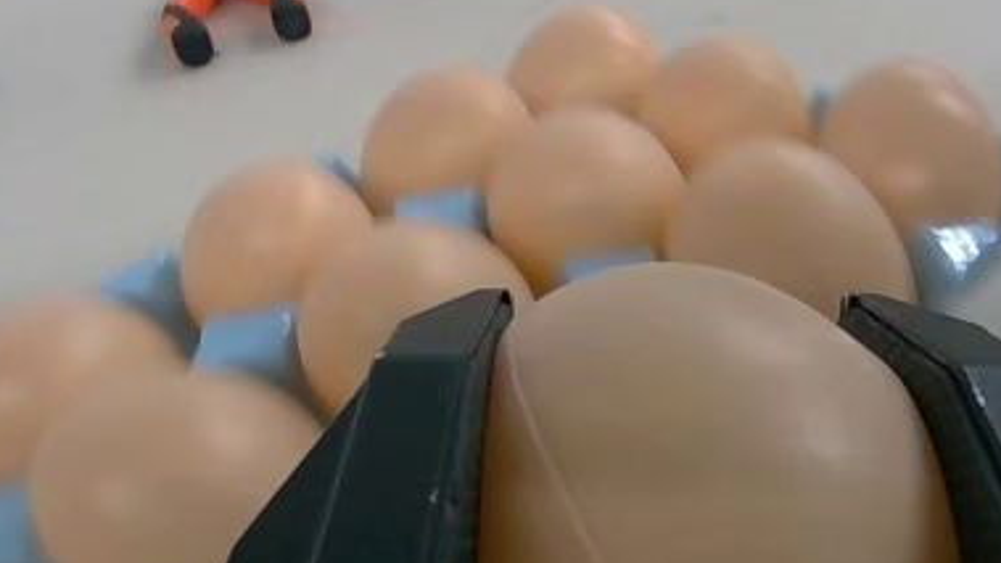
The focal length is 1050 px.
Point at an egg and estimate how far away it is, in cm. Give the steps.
Position in the image: (909, 128)
Edge pixels: (859, 79), (991, 220)
Size in the image = sqrt((991 - 859)^2 + (220 - 79)^2) = 193 px
Physical size: about 3.8 cm
Distance from the camera = focal length * physical size / size in the image = 1050 * 3.8 / 193 = 20.7 cm
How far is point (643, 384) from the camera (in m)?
0.078
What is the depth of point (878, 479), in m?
0.073
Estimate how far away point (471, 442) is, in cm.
7.6
